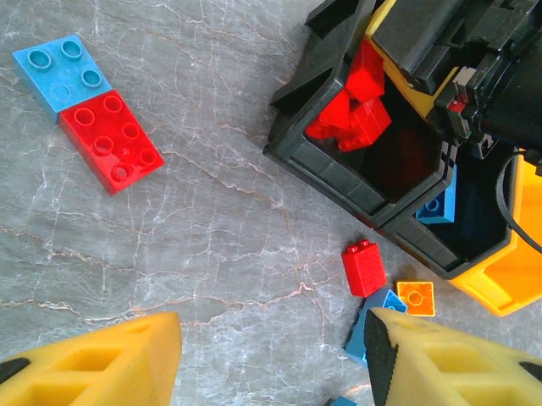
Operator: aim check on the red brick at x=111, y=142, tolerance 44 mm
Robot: Nope.
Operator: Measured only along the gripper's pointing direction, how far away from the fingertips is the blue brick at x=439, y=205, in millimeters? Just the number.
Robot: 237
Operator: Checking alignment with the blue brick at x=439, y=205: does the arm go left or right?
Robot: right
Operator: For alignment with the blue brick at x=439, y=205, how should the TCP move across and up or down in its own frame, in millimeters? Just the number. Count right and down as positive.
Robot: 172, 77
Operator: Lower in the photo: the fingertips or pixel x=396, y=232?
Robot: The fingertips.
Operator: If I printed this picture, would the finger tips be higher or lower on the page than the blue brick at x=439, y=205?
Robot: Lower.
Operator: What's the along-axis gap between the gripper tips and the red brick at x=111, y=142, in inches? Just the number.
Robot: 3.9
